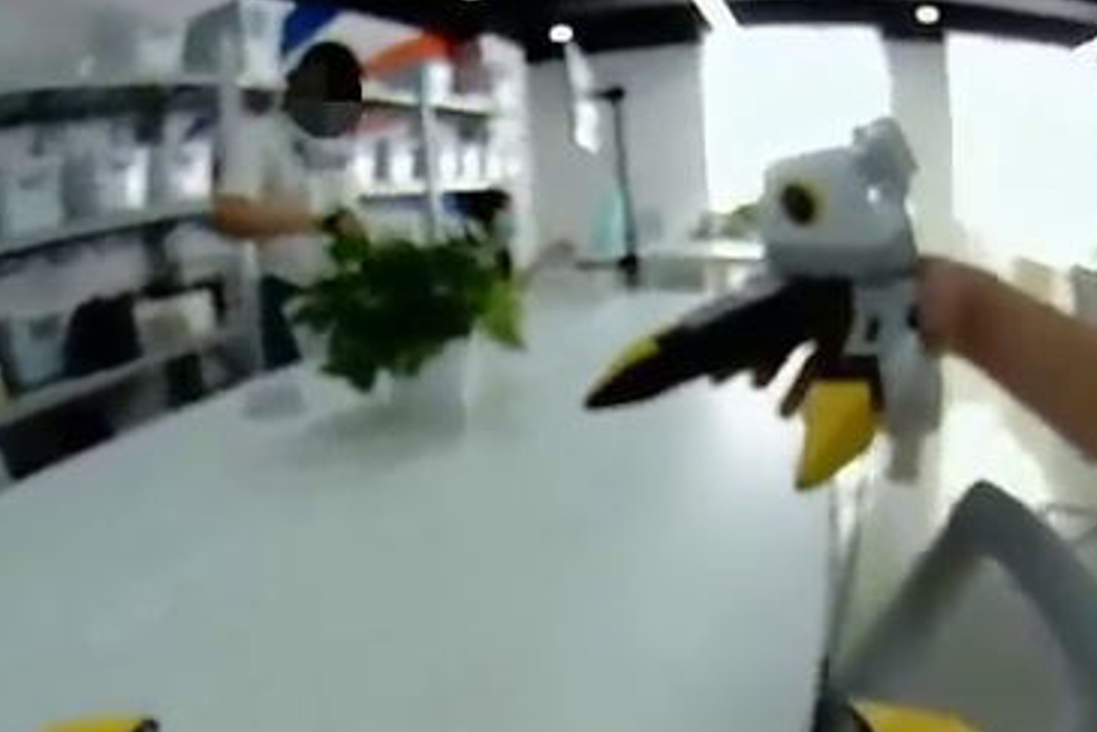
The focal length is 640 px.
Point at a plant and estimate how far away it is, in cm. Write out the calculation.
Position in the image: (396, 299)
Edges: (306, 327), (498, 273)
Span in pixels = √((498 − 306)² + (327 − 273)²) = 199 px
Real span ≈ 30.1 cm
Depth = focal length × real span ÷ span in pixels = 640 × 30.1 ÷ 199 = 96.8 cm
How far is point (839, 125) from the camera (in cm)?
408.0
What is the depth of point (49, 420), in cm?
217.8
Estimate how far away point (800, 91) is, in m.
4.16
